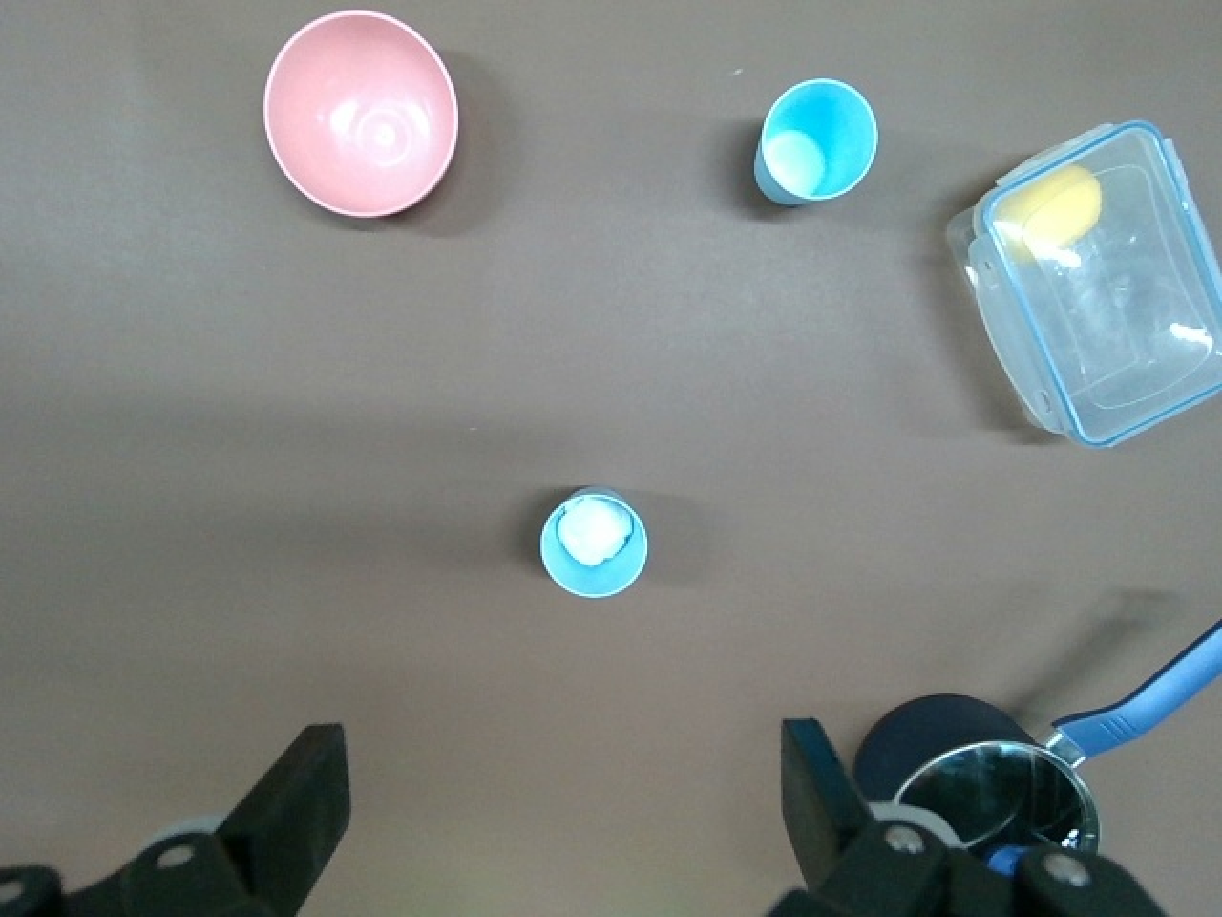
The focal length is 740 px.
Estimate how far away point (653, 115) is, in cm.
55.6
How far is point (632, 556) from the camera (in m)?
0.59
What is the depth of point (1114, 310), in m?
0.53
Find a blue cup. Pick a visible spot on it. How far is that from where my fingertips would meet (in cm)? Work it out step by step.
Where the fingertips would meet: pixel (567, 730), depth ≈ 16.4 cm
Blue cup: pixel (592, 581), depth ≈ 58.9 cm
Ahead = object depth − fingertip depth = 58.9 − 16.4 = 42.5 cm
Right of the fingertips ≈ -0.7 cm
Down from the fingertips ≈ 3.6 cm
Distance = √(ahead² + right² + down²) = √(42.5² + (-0.7)² + 3.6²) = 42.7 cm
